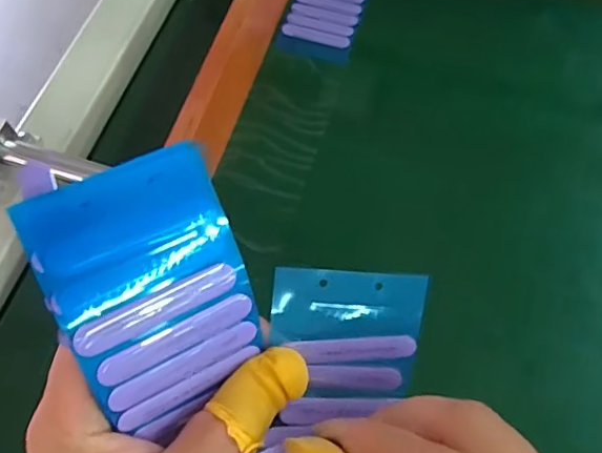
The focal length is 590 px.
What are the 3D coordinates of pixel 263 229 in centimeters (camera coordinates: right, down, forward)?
(-2.4, 0.2, 37.8)

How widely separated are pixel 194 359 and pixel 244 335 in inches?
0.71

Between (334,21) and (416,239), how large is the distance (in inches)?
13.27

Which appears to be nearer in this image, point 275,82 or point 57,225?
point 57,225

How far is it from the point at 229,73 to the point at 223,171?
2.70 inches

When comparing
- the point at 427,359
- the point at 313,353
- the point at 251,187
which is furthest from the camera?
the point at 427,359

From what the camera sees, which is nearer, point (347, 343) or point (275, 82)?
point (347, 343)

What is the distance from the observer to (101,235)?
17.6cm

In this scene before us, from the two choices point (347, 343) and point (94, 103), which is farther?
point (94, 103)

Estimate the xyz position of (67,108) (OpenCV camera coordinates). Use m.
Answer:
(-0.158, -0.080, 0.398)

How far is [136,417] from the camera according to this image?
0.636 ft

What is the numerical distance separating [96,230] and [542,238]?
558 millimetres

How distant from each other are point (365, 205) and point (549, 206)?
0.215 m

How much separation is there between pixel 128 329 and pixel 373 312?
0.085m

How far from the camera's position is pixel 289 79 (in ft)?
1.385

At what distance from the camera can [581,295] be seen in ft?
1.978

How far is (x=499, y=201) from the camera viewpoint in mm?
658

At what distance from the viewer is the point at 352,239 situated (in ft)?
2.491

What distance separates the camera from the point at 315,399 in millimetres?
223

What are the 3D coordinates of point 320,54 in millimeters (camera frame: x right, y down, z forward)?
(15, -128, 433)

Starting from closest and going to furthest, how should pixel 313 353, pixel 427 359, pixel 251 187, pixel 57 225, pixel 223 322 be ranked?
pixel 57 225, pixel 223 322, pixel 313 353, pixel 251 187, pixel 427 359

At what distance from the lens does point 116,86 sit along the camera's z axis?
425mm

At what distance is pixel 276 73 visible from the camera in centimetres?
42.4
